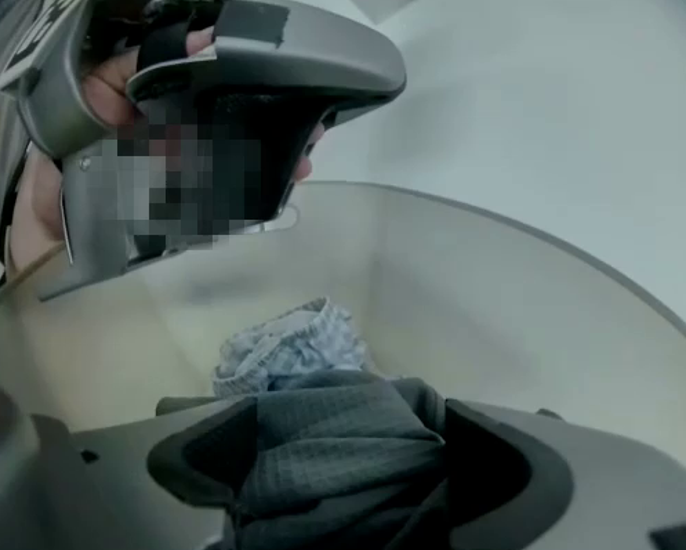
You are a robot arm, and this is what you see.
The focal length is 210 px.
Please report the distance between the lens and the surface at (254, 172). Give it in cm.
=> Approximately 8.6 cm.
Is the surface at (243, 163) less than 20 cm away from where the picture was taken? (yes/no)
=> Yes.
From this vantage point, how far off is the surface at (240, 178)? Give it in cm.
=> Approximately 8.4 cm.
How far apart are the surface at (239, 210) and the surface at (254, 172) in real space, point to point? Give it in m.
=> Approximately 0.020 m.
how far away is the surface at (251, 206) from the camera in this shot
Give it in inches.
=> Approximately 3.8 in.
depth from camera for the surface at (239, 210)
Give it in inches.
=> Approximately 3.7 in.
